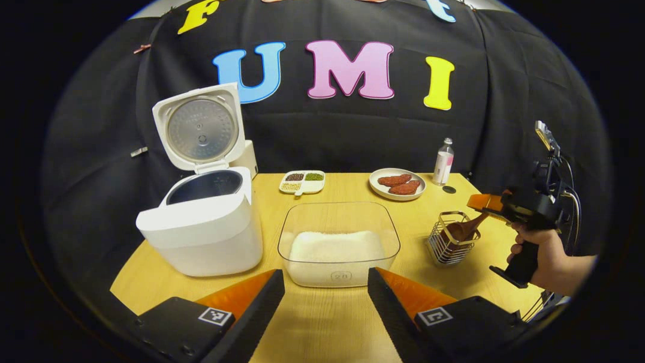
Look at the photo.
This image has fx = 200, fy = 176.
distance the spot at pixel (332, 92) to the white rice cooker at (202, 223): 675 millimetres
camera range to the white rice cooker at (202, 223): 233 millimetres
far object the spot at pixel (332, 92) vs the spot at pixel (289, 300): the spot at pixel (332, 92)
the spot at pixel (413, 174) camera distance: 660 millimetres
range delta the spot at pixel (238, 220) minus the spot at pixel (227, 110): -137 millimetres
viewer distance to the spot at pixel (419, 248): 375 millimetres
